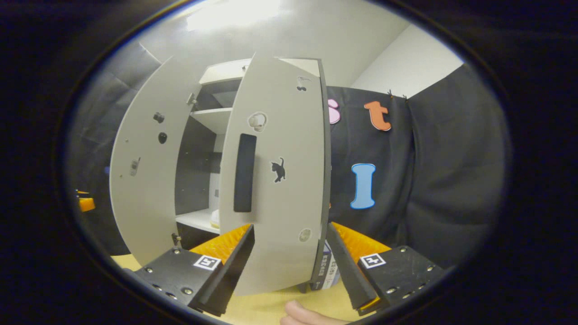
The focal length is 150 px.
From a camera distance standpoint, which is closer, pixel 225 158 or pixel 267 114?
pixel 225 158

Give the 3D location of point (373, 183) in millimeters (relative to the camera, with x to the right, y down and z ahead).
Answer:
(522, 128, 792)

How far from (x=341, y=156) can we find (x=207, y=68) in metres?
0.92

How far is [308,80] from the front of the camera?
41.1 centimetres

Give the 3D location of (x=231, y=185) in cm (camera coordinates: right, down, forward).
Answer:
(-11.8, 4.4, 27.3)

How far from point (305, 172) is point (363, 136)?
0.70 m

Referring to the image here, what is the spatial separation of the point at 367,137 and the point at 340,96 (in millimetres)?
405

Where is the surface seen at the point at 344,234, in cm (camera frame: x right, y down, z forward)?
(5.1, 7.3, 11.4)

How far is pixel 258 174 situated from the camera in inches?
12.09

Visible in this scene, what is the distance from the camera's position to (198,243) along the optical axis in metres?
0.47

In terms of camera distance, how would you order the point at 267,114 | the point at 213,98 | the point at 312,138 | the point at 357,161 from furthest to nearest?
the point at 357,161 > the point at 213,98 > the point at 312,138 > the point at 267,114

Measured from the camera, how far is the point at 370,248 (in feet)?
0.27

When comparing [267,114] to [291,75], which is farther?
[291,75]

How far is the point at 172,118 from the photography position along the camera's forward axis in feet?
1.09

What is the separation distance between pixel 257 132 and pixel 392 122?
3.379ft

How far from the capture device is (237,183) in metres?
0.28

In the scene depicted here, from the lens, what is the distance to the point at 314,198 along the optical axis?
1.181 feet

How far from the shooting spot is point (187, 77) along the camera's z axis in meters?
0.33

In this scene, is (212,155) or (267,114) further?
(212,155)

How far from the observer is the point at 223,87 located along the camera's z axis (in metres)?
0.50

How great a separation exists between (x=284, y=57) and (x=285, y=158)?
1.867ft

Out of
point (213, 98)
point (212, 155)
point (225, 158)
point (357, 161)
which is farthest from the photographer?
point (357, 161)

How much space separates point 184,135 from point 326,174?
1.709 ft
